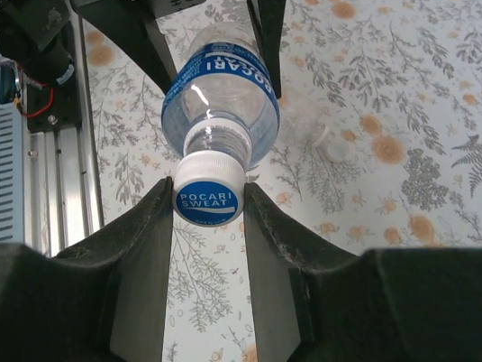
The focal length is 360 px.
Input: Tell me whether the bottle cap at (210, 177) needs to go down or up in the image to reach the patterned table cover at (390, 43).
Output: up
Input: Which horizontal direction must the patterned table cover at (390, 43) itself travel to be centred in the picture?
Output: left
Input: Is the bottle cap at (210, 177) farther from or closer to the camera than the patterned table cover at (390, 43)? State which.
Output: closer
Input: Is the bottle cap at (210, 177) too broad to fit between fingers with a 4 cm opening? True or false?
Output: false
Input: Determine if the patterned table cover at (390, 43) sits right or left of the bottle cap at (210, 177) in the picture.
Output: right
